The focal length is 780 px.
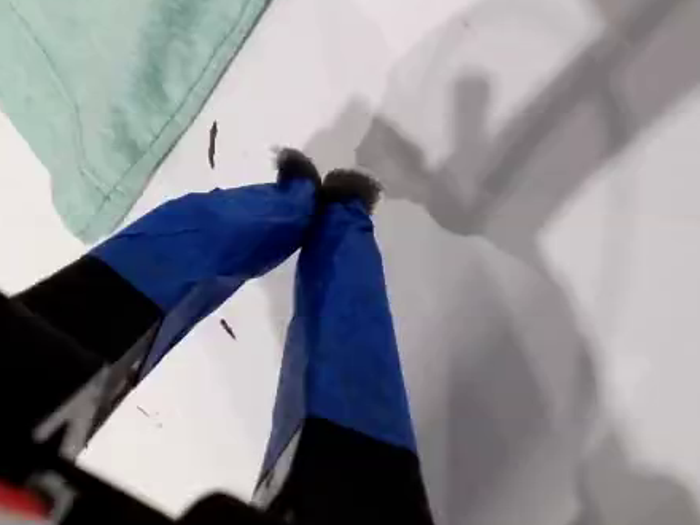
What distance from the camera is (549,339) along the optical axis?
7.66 inches

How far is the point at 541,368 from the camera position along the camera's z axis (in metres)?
0.198

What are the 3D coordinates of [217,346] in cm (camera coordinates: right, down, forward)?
(-4.4, 2.8, 25.5)

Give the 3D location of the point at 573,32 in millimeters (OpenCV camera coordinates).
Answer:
(47, -49, 169)

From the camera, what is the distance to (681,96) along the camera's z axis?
0.163 meters

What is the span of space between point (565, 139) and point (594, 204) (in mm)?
16

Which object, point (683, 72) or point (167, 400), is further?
point (167, 400)

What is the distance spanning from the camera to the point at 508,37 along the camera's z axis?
0.175m

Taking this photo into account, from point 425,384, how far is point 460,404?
1.1cm

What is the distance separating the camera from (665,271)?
176mm

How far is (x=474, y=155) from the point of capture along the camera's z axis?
0.617 ft

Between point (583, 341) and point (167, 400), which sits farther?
point (167, 400)

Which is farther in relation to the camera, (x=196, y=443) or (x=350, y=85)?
(x=196, y=443)

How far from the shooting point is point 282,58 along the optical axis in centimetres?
20.5

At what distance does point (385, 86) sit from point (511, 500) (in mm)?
115

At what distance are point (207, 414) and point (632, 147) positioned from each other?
16.4 cm

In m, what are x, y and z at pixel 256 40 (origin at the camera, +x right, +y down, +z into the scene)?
(-0.025, -0.059, 0.207)

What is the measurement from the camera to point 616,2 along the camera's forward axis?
163 mm

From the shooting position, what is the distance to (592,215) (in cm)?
18.0

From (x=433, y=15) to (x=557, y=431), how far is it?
107mm
